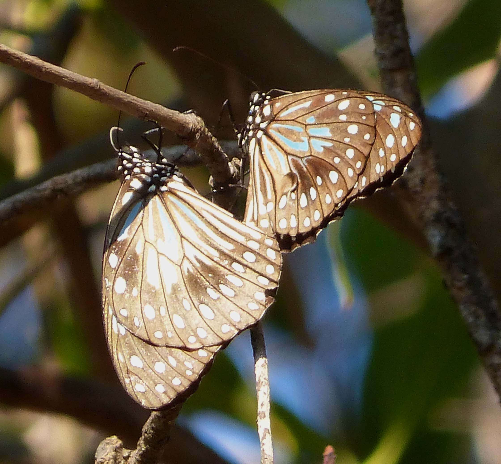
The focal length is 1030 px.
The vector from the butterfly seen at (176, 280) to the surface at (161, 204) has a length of 0.021 m.
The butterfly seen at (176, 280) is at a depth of 0.214 m.
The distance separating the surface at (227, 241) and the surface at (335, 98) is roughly 0.039 m.
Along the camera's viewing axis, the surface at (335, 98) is 0.220 m out.
